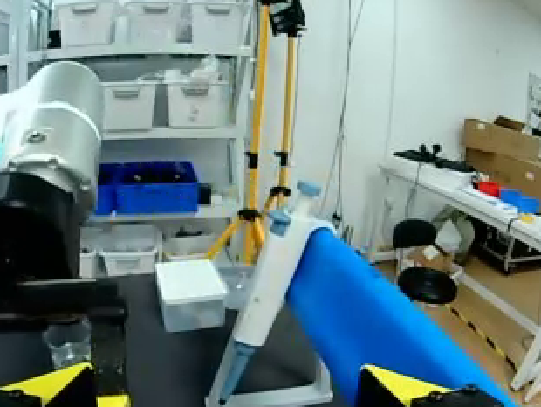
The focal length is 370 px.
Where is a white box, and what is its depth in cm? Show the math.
Pixel: (192, 287)
Endpoints: (162, 298), (226, 289)
Span in pixels = √((226 − 162)² + (298 − 289)²) = 65 px
Real span ≈ 10.3 cm
Distance = focal length × real span ÷ span in pixels = 370 × 10.3 ÷ 65 = 58.6 cm
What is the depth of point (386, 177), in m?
2.438
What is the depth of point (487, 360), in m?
1.546
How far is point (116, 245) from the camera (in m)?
2.056
